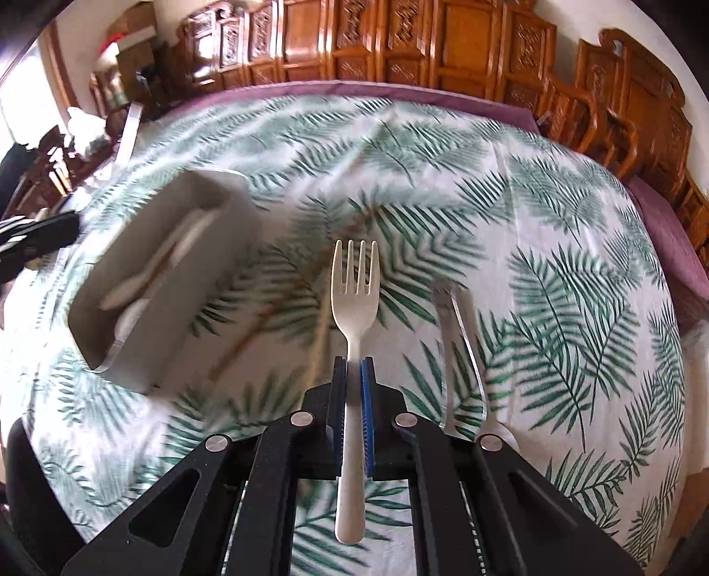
Operator: For this image, determine the depth of point 308,444. Round it. Reply in plain English.
Robot: Measured from the camera, point 308,444 is 7 cm away.
Operator: Given the cream-coloured plastic fork near 355,287 and point 145,240, return the one farther from the camera. Reply in plain English.
Robot: Comparing the cream-coloured plastic fork near 355,287 with point 145,240, the object at greater depth is point 145,240.
Operator: Of the two, point 378,230 and point 498,178, which is closest to the camera? Reply in plain English.
Robot: Weighing point 378,230 against point 498,178 for camera distance, the nearer is point 378,230.
Operator: Which is more close to camera, point 230,224 or point 357,350? Reply in plain English.
Robot: Between point 230,224 and point 357,350, the lens is nearest to point 357,350.
